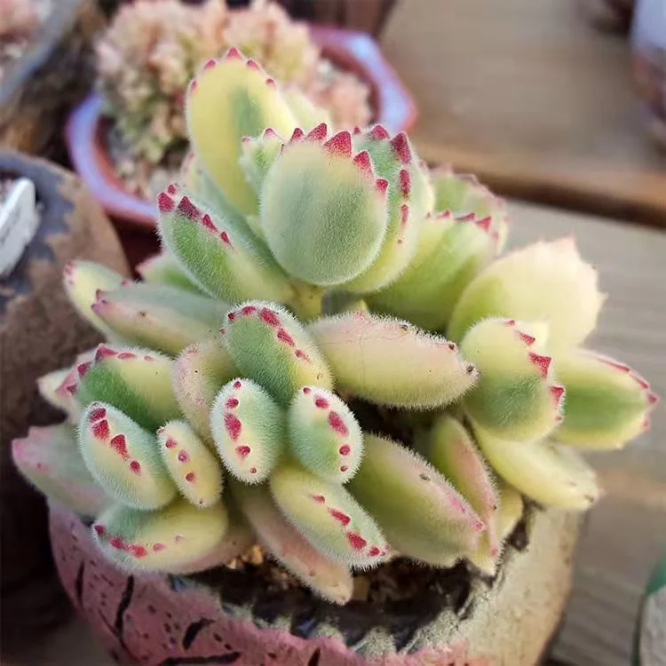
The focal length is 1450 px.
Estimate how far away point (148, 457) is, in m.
0.194
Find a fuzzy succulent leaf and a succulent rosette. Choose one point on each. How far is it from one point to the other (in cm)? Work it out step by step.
Fuzzy succulent leaf: at (231, 120), depth ≈ 21.9 cm
Succulent rosette: at (325, 360), depth ≈ 19.9 cm
Difference across the image ≈ 3.9 cm
Depth difference = 21.9 − 19.9 = 2.0 cm
Distance = √(difference across the image² + depth difference²) = √(3.9² + 2.0²) = 4.4 cm
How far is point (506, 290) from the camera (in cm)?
21.3
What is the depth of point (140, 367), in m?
0.201
